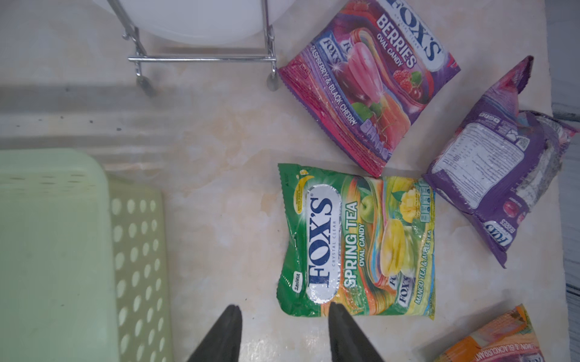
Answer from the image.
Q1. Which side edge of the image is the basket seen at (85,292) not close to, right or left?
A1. Right.

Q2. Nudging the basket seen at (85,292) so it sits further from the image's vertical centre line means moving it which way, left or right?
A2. Left.

